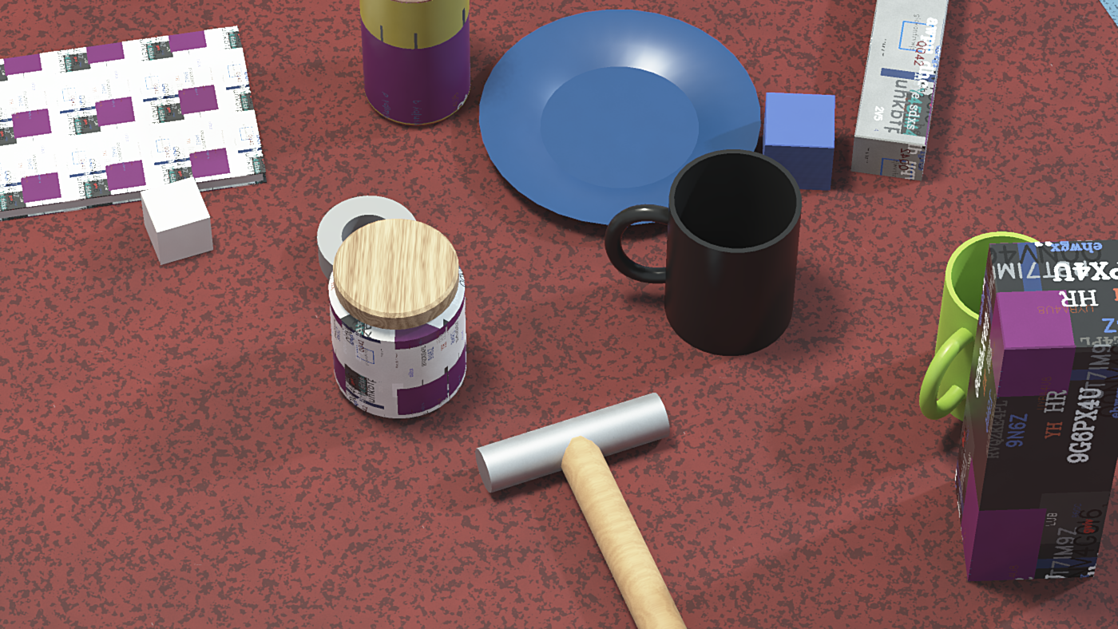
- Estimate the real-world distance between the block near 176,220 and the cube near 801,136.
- 0.38 metres
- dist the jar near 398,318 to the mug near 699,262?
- 0.18 metres
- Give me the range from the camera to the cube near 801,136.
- 2.40 metres
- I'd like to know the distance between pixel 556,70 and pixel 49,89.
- 0.31 metres
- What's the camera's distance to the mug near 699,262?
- 2.29 metres
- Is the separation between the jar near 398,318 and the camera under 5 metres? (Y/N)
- Y
